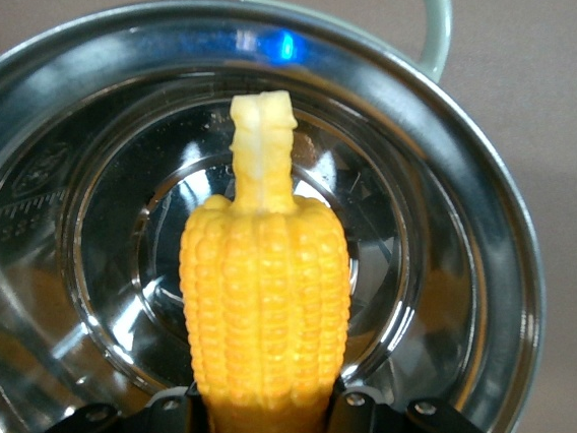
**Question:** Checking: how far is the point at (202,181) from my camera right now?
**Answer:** 232 millimeters

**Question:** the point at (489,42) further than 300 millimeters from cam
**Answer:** no

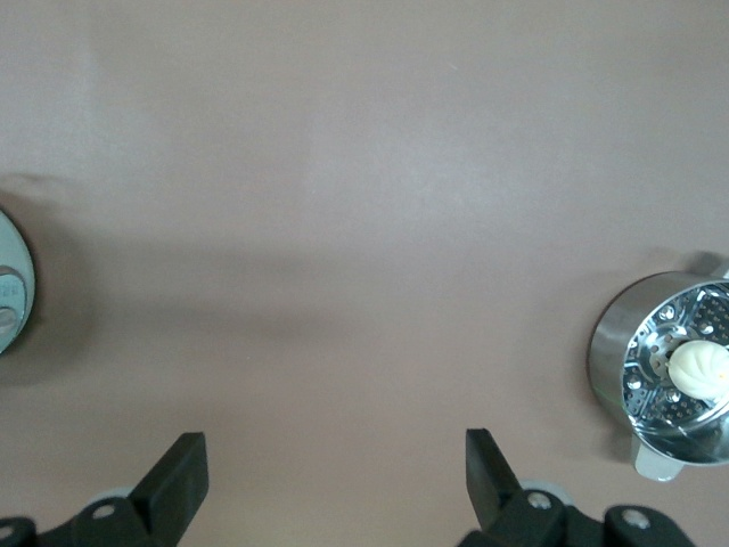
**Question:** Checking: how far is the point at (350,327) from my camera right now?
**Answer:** 601 millimeters

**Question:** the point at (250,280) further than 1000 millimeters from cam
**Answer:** no

